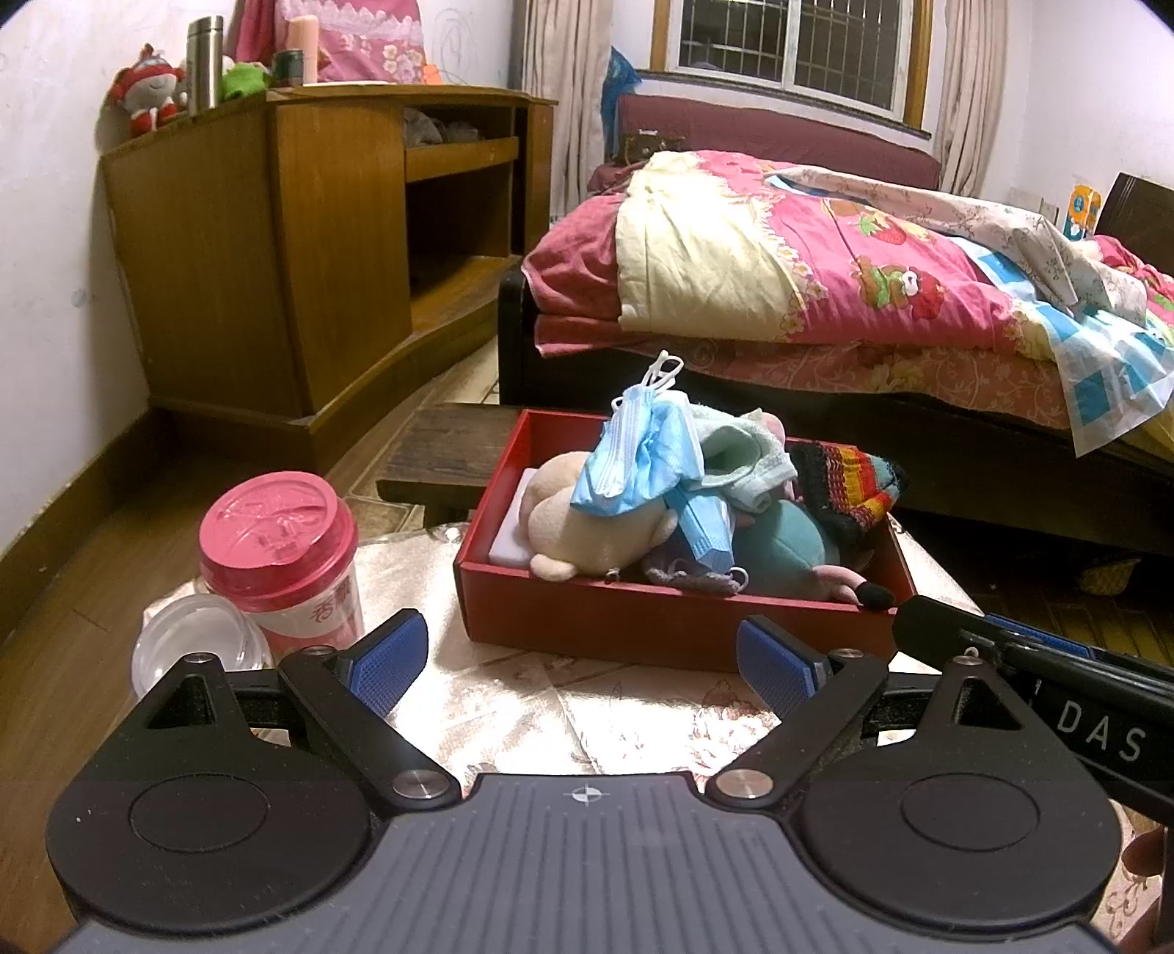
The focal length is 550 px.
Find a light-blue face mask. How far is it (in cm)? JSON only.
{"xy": [650, 448], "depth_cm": 31.1}
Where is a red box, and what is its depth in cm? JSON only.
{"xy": [646, 624], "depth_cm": 31.0}
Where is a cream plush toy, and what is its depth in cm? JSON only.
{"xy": [572, 541], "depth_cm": 29.7}
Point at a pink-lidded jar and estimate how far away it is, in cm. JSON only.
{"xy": [279, 541], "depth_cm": 21.2}
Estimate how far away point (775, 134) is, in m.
2.16
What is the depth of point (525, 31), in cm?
197.4
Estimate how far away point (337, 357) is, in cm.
80.7
